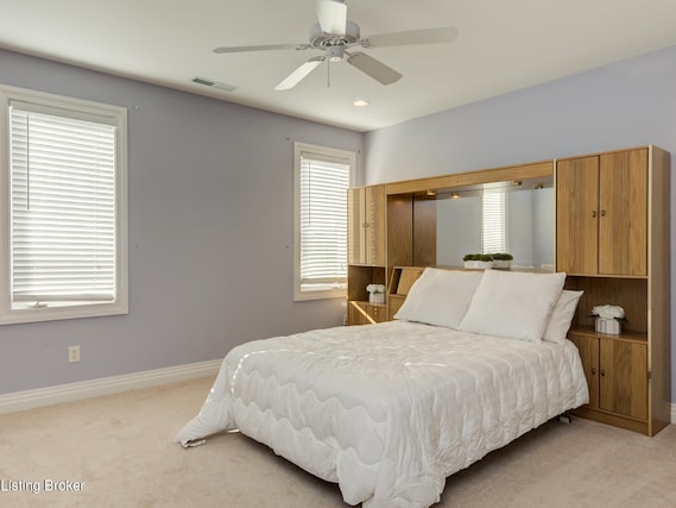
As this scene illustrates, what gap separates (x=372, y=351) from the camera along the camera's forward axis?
283 cm

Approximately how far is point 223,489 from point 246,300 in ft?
8.11

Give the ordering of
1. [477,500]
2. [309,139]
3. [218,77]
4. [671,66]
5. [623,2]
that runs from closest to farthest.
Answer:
[477,500], [623,2], [671,66], [218,77], [309,139]

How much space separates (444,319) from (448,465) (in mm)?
1522

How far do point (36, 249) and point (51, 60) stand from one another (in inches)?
55.5

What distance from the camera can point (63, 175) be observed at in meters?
3.61

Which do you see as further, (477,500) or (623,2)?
(623,2)

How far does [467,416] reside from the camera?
233 centimetres

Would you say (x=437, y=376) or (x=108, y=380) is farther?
(x=108, y=380)

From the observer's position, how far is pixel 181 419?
10.8 ft

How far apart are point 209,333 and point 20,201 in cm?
186

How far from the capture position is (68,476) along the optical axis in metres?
2.46

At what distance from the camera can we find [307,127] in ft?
16.9

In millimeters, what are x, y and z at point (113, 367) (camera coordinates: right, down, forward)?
(-1828, 919, 3865)

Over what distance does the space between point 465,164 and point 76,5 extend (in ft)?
11.0

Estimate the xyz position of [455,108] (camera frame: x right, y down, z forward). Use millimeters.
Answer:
(1151, -1419, 4678)

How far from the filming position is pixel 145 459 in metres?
2.65

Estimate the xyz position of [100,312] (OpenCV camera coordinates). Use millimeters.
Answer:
(-1892, 463, 3778)

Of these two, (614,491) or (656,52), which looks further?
(656,52)

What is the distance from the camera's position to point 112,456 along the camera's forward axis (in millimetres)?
2694

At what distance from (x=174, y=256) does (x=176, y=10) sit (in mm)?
2085

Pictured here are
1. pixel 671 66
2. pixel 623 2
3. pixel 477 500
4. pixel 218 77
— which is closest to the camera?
pixel 477 500

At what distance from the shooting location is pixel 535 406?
9.04 feet
